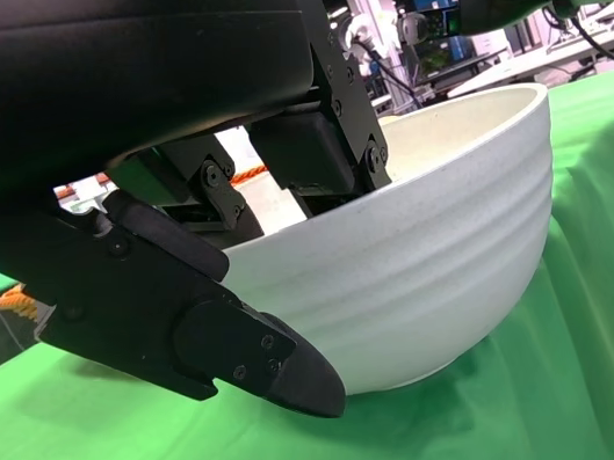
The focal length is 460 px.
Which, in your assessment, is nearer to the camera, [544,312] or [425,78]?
[544,312]

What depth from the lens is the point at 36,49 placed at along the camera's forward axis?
4.8 cm

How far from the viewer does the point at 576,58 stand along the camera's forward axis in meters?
1.292

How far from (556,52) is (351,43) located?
3.993ft

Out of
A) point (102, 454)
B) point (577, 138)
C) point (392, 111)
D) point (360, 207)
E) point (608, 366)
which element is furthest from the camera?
point (392, 111)

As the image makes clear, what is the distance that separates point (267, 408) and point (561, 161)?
1.053 ft

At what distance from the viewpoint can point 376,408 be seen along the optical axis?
19.5 centimetres

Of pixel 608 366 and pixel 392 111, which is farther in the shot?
pixel 392 111

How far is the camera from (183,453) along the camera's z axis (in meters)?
0.221

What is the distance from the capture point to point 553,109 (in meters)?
0.574

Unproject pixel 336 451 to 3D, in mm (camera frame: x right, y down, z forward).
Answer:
(12, 88, 182)

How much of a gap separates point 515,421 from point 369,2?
2.855 m

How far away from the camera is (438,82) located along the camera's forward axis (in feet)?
10.819

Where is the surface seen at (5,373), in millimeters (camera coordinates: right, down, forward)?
(-304, 145, 466)

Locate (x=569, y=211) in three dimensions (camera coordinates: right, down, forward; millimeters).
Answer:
(197, -14, 329)

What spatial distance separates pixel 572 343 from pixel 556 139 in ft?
0.869

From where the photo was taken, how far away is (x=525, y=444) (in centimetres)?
18.0

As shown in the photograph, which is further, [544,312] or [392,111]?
[392,111]

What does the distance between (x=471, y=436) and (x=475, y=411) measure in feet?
0.036

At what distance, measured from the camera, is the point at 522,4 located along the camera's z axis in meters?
0.374

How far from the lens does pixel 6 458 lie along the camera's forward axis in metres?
0.293

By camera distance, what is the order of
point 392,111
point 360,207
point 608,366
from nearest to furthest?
point 360,207 → point 608,366 → point 392,111

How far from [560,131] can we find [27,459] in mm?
537
